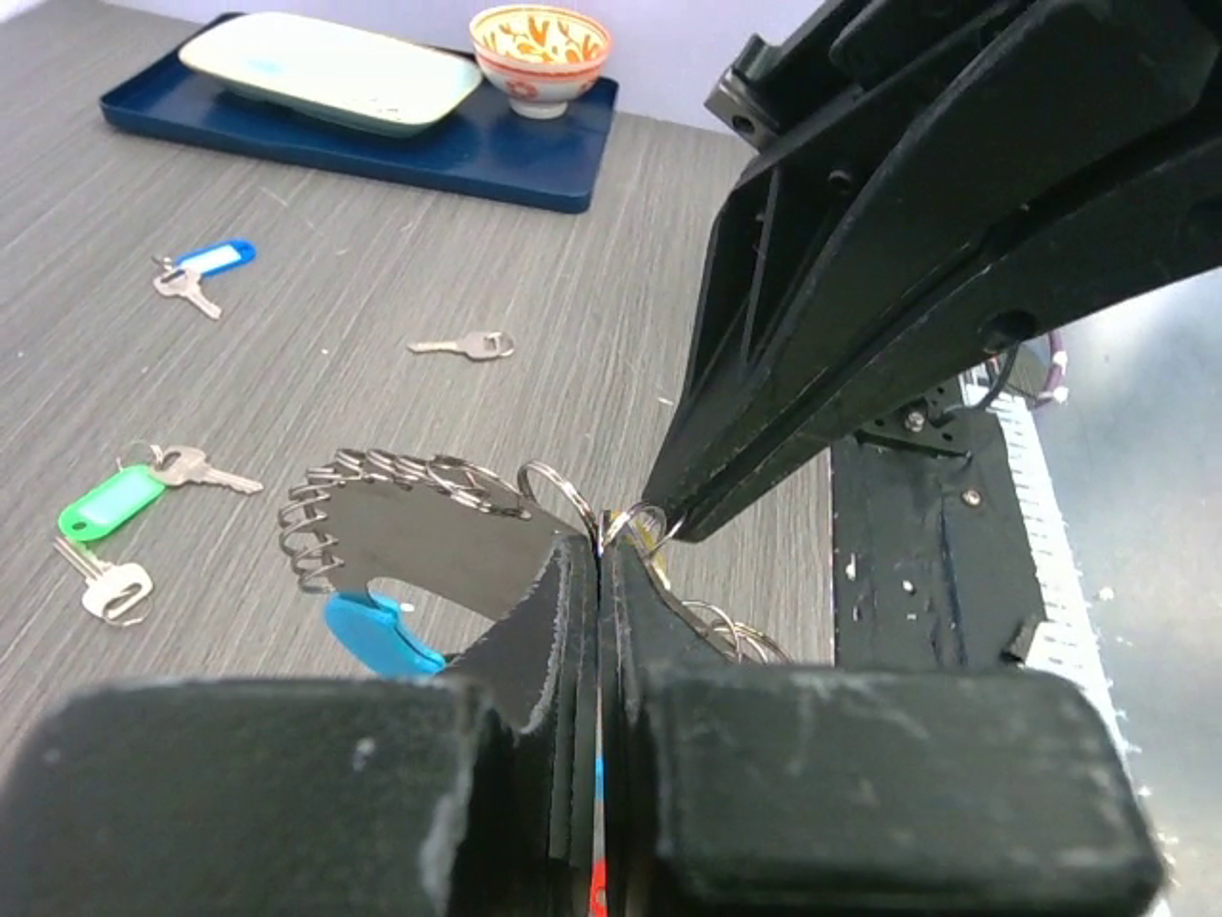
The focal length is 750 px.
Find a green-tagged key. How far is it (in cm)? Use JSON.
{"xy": [134, 488], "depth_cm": 34.0}
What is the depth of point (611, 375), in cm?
43.7
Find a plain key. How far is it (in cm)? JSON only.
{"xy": [482, 344], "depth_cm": 43.8}
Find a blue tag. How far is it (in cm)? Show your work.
Position in the image: (235, 253)
Endpoints: (189, 268), (254, 246)
Apparent size = √((254 − 189)² + (268 − 246)²) = 69 px
True size ≈ 4.0 cm
Distance = focal length × true size ÷ apparent size = 750 × 4.0 ÷ 69 = 43.5 cm
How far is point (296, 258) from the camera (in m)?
0.469
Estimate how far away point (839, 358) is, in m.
0.138
